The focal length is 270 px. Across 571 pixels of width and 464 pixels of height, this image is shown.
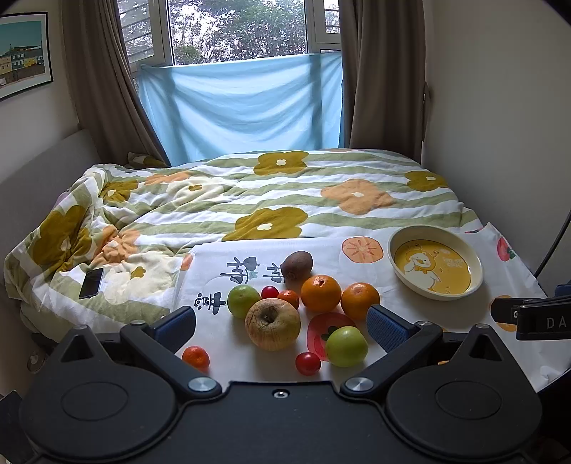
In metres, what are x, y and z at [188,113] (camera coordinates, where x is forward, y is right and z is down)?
(1.482, -0.597, -0.859)

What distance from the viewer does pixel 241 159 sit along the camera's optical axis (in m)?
1.35

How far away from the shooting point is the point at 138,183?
1.19 metres

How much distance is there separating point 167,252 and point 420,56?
1.66m

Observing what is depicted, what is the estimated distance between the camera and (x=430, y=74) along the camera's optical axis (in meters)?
1.12

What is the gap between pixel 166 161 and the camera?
163.1 centimetres

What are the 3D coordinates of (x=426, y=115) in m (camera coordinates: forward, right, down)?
(1.287, 0.874, -0.793)

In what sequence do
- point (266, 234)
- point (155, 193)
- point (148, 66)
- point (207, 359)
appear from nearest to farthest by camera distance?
point (207, 359)
point (266, 234)
point (155, 193)
point (148, 66)

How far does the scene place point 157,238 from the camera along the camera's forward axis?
91.0cm

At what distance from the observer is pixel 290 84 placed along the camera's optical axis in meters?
1.42

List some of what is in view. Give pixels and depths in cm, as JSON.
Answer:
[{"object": "cherry tomatoes", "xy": [308, 363], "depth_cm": 31.1}, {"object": "small tangerine", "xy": [195, 357], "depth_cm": 31.4}, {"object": "kiwi", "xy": [297, 265], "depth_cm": 43.9}, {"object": "green apples", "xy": [346, 346], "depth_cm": 30.2}, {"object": "big apple", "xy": [273, 323], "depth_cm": 32.6}]

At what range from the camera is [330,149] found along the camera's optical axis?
4.565ft

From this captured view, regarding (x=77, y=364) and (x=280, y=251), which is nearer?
(x=77, y=364)

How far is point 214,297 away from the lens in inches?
17.10

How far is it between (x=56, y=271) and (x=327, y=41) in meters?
1.83

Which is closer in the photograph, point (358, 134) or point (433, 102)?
point (433, 102)

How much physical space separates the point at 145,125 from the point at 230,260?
1.45 meters

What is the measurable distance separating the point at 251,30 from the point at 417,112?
3.682 ft
